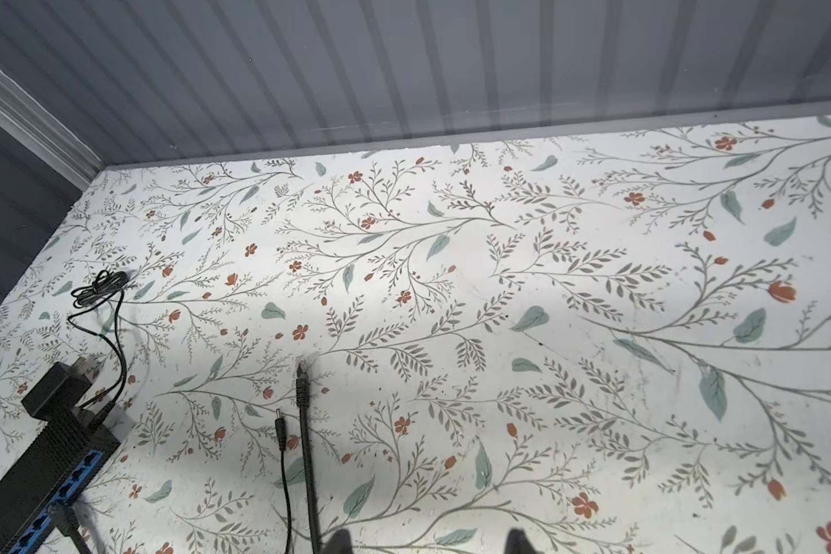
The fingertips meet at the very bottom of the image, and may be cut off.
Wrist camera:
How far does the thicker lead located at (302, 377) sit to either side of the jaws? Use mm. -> About 106 millimetres to the left.
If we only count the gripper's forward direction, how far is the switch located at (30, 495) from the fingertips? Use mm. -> I'd say 182 millimetres.
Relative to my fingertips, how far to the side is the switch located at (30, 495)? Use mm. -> Something like 348 millimetres to the left.
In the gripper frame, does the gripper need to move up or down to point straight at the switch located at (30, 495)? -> You'd move down.
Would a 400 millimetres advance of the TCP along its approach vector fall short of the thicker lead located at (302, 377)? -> Nope
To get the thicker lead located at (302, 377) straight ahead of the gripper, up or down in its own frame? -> Move the gripper down.
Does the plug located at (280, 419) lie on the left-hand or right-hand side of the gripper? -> Left!
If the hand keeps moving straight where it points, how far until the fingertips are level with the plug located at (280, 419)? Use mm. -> Approx. 201 millimetres.
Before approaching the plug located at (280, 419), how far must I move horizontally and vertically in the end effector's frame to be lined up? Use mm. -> Go 124 millimetres to the left and 123 millimetres down.
